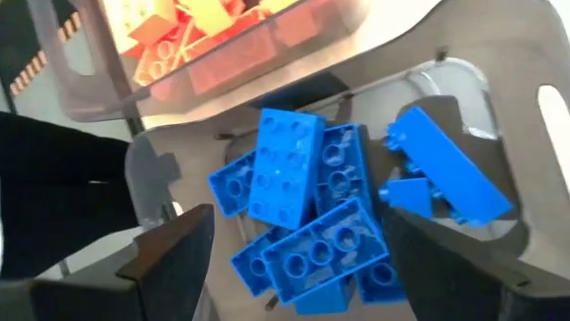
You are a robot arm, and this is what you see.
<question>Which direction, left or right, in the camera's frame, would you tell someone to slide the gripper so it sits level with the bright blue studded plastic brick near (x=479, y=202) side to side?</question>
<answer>Right.</answer>
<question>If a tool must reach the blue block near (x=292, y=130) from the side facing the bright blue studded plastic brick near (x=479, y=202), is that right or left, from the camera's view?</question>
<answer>Right.</answer>
